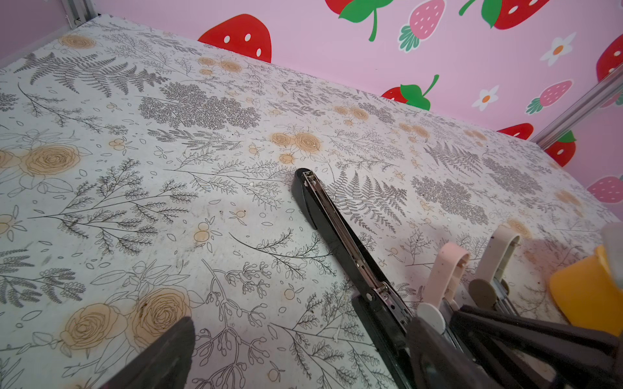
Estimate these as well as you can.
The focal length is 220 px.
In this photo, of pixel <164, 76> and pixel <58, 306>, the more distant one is pixel <164, 76>.
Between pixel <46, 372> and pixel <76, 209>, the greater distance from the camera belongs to pixel <76, 209>.
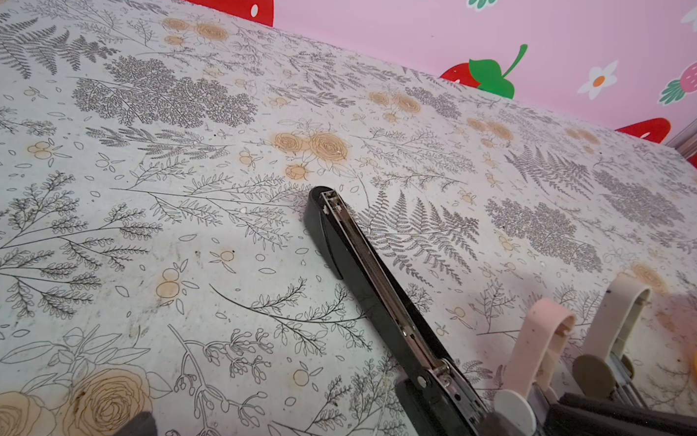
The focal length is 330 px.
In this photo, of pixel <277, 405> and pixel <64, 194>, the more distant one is pixel <64, 194>.
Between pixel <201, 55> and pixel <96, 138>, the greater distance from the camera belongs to pixel <201, 55>.
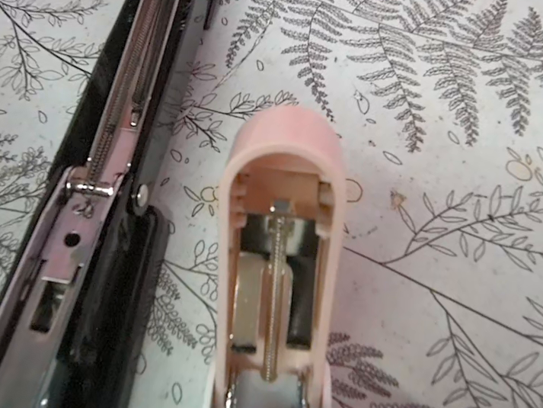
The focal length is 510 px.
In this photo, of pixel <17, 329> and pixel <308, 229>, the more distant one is pixel <17, 329>.
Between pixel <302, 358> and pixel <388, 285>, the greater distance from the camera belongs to pixel <388, 285>.
